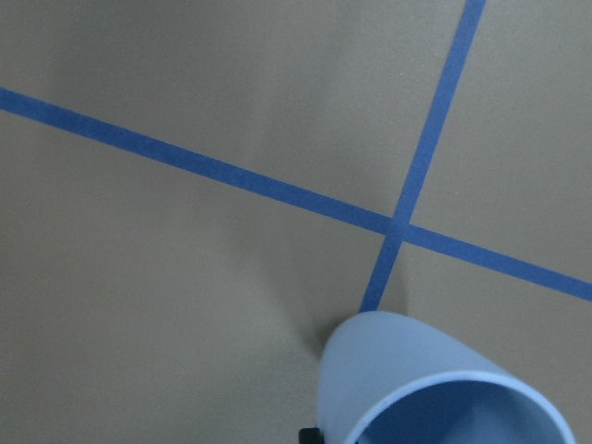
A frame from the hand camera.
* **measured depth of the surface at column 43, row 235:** 215 millimetres
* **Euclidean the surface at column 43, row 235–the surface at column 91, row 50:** 94 millimetres
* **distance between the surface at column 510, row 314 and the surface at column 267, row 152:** 167 millimetres
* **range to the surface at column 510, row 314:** 249 millimetres
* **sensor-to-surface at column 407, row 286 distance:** 240 millimetres
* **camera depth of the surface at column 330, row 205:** 228 millimetres
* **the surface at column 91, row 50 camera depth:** 204 millimetres
